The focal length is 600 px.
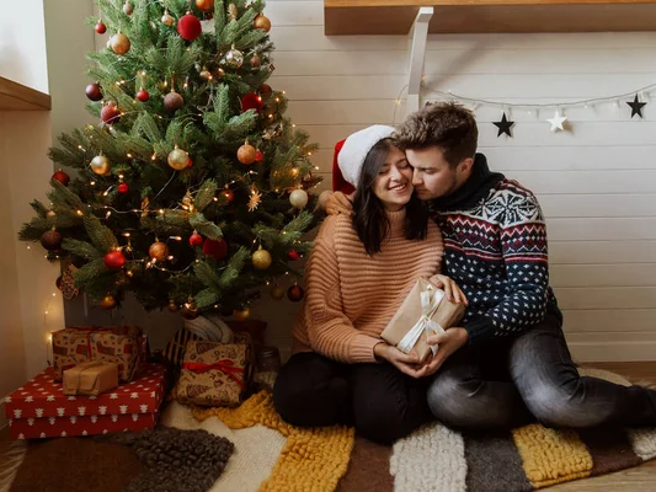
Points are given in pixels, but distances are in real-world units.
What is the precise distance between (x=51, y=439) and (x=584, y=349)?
5.63 feet

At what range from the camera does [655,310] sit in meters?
2.11

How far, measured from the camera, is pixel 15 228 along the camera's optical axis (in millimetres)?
1727

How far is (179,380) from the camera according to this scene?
1.66m

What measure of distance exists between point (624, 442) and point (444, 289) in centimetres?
55

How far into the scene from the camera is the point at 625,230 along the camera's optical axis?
6.82 ft

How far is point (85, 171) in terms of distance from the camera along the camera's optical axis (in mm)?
1628

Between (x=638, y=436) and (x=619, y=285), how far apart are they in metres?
0.82

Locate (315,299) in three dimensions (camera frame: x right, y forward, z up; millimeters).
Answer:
(-32, 1568, -140)

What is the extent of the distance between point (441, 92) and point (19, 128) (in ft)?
4.29

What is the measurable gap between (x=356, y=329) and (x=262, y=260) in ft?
1.10

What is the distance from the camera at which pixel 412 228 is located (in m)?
1.63

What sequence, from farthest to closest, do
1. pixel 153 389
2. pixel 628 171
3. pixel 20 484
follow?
pixel 628 171 > pixel 153 389 > pixel 20 484

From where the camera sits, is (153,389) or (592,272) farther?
(592,272)

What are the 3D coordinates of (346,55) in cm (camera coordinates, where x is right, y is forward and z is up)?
(6, 201, 64)

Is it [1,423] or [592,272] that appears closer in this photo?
[1,423]

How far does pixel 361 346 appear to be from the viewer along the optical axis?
59.9 inches

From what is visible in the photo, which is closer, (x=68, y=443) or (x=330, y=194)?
(x=68, y=443)

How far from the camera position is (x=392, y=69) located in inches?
78.9

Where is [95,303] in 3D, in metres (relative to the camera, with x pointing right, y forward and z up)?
(-0.63, 1.64, -0.16)

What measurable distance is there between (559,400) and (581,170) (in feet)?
3.24

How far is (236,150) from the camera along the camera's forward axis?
61.8 inches

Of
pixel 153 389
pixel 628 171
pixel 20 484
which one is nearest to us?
pixel 20 484
